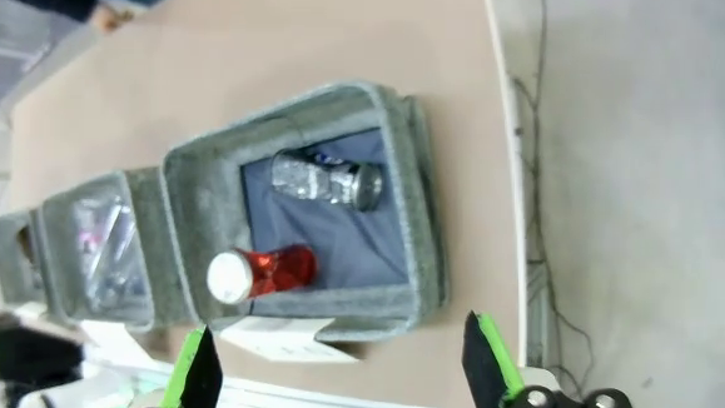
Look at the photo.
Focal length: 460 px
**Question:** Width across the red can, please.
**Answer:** 42 mm.

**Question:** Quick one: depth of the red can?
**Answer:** 417 mm.

